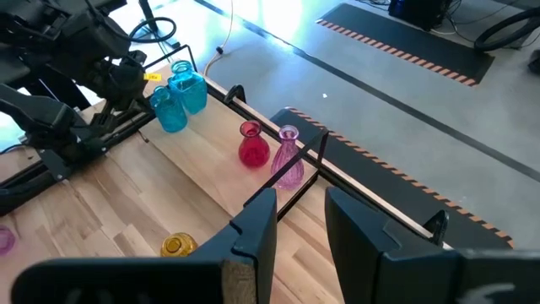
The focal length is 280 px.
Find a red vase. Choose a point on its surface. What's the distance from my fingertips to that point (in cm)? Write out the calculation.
Where the fingertips would meet: pixel (302, 198), depth ~ 10.9 cm
Red vase: pixel (254, 150), depth ~ 56.4 cm
Ahead = object depth - fingertip depth = 56.4 - 10.9 = 45.5 cm
Right of the fingertips ~ -5.5 cm
Down from the fingertips ~ -2.1 cm
Distance = sqrt(ahead**2 + right**2 + down**2) = sqrt(45.5**2 + (-5.5)**2 + (-2.1)**2) = 45.9 cm
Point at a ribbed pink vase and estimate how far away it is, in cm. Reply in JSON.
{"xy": [289, 181], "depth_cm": 55.4}
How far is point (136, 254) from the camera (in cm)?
53.8
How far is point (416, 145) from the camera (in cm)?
175.2
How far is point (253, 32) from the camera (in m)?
2.57
